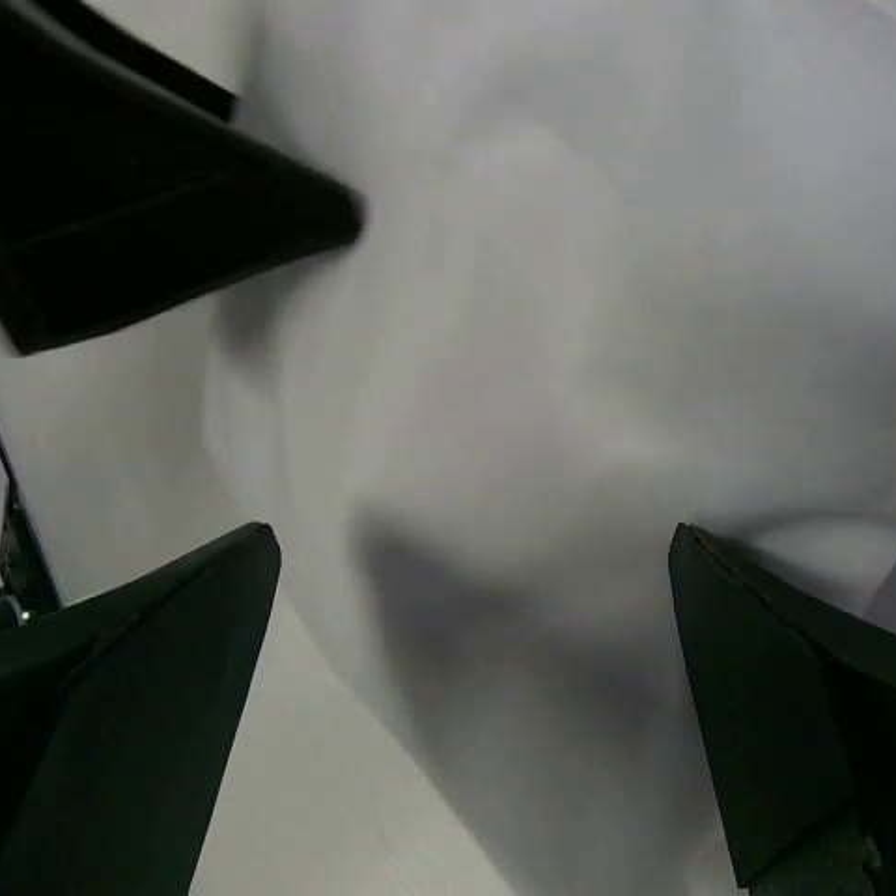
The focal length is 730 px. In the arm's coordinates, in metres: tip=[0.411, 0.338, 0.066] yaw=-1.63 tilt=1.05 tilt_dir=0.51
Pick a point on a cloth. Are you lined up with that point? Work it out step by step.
Cloth: pixel (738, 269)
Where the gripper would land, going straight down: (581, 522)
Error right in the image ~ 0.039 m
Error up in the image ~ 0.054 m
Image right, in the arm's axes = (cos(yaw), sin(yaw)) = (cos(-1.63), sin(-1.63)) = (-0.059, -0.998)
Image up, in the arm's axes = (-sin(yaw), cos(yaw)) = (0.998, -0.059)
Move = error right * image right + error up * image up = 0.039 * (-0.059, -0.998) + 0.054 * (0.998, -0.059) = (0.052, -0.042) m
New position = tip + move = (0.411, 0.338) + (0.052, -0.042) = (0.463, 0.296) m
Distance to move = sqrt(0.052**2 + (-0.042)**2) = 0.067 m
Lined up (within 0.02 m)? 0.067 >= 0.02, so no
